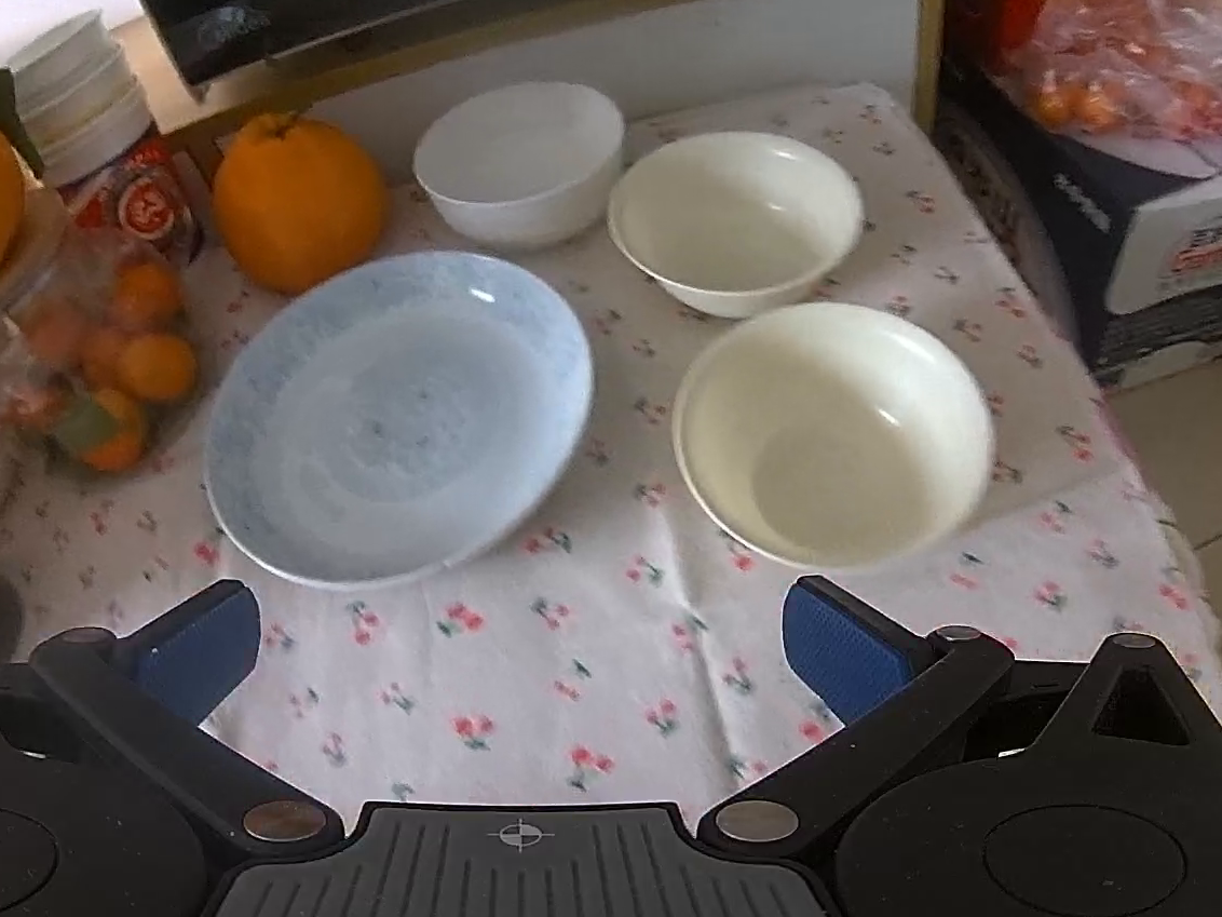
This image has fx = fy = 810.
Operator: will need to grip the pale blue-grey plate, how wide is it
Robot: 17.7 cm
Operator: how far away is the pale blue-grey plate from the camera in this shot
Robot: 36.6 cm
